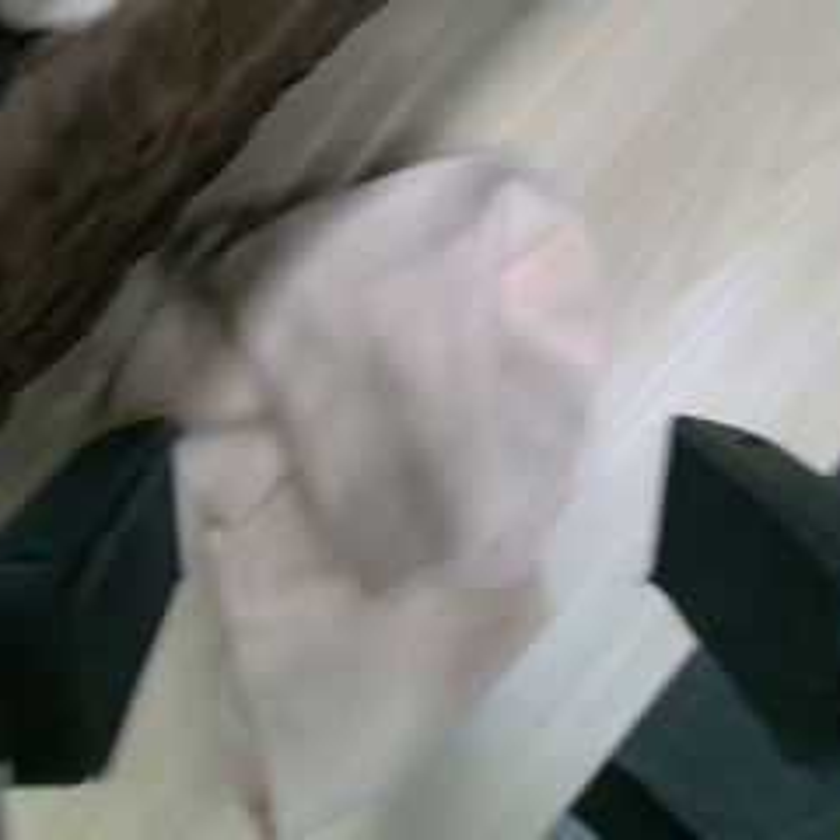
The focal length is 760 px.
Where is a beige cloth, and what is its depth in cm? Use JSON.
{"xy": [344, 565], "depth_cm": 18.8}
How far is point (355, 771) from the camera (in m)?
0.185
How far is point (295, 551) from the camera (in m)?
0.189
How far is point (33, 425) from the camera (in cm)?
17.7
